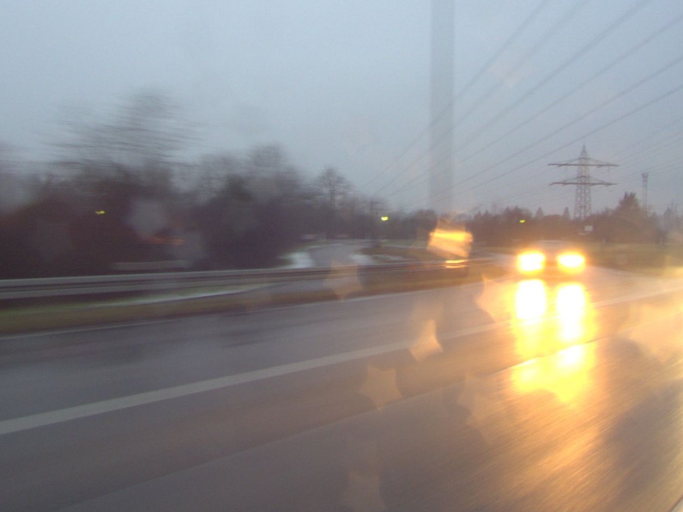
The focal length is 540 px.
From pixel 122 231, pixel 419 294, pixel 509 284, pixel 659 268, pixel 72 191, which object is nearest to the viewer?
pixel 419 294

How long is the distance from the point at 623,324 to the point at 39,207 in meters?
19.5

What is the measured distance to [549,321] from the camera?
9.97 m

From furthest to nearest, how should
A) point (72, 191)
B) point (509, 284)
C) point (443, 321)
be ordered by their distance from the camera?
point (72, 191)
point (509, 284)
point (443, 321)

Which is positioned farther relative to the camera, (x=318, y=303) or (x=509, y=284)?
(x=509, y=284)

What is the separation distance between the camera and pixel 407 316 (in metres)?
10.2

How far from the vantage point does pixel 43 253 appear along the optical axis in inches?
667

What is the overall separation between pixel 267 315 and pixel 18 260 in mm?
10591

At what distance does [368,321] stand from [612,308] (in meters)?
5.68

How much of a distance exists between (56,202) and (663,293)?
19.7 meters

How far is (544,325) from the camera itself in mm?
9614

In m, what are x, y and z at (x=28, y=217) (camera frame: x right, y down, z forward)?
(-12.10, -1.44, 19.64)

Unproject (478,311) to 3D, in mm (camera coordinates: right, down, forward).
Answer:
(2733, 1062, 11385)

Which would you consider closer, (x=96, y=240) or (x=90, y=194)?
(x=96, y=240)

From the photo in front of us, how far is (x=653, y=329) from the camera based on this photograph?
9493mm

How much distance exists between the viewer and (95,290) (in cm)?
945

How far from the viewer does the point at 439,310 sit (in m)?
11.3

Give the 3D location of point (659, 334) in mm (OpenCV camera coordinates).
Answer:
(4869, 1154, 9033)

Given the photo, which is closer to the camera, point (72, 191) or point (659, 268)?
point (72, 191)

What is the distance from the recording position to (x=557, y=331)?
29.7ft

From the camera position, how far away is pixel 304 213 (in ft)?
191

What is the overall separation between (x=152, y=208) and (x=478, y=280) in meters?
13.2

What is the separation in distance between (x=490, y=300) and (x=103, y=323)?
8579 millimetres
